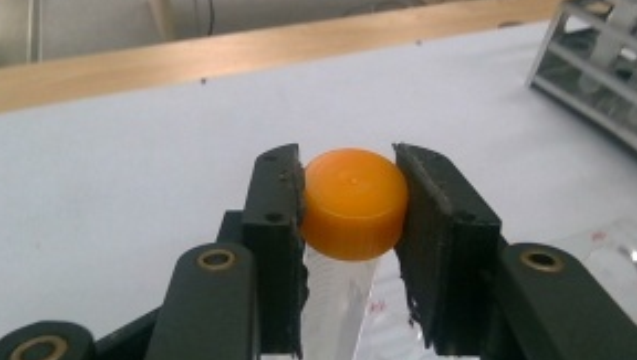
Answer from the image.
[INFO] camera distance the spot at 136,85 minus the tube @ 354,204: 11.9 inches
[INFO] camera distance the spot at 282,60 minus the spot at 317,138: 4.3 inches
[INFO] camera distance the spot at 631,36 minus the spot at 472,347: 9.2 inches
